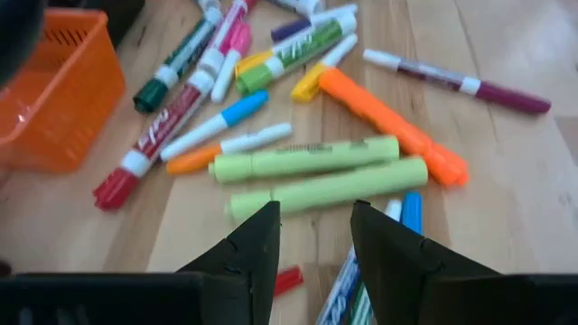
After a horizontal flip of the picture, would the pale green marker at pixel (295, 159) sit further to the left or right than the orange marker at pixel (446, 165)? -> right
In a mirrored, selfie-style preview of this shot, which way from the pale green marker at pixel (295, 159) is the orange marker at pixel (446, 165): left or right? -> left
